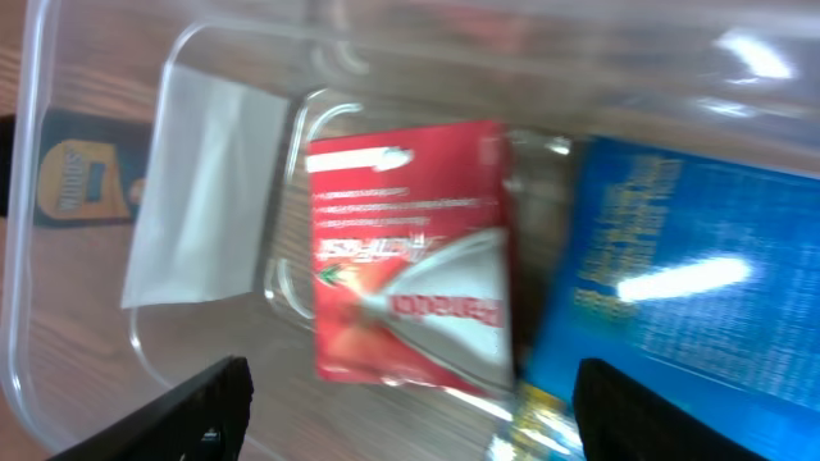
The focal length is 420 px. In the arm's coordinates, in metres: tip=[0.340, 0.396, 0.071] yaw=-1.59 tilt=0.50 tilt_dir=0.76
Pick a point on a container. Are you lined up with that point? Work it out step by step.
Container: pixel (675, 76)
Where the gripper would land: (478, 300)
Gap right in the image ≈ 0.066 m
Gap up in the image ≈ 0.083 m
Image right, in the arm's axes = (cos(yaw), sin(yaw)) = (cos(-1.59), sin(-1.59)) = (-0.019, -1.000)
Image up, in the arm's axes = (-sin(yaw), cos(yaw)) = (1.000, -0.019)
Move = gap right × image right + gap up × image up = 0.066 × (-0.019, -1.000) + 0.083 × (1.000, -0.019) = (0.082, -0.068) m
Goal = tip + move = (0.340, 0.396) + (0.082, -0.068) = (0.422, 0.328) m
Length of the move = √(0.082² + (-0.068)²) = 0.107 m
Lined up (within 0.02 m)? 0.107 ≥ 0.02, so no
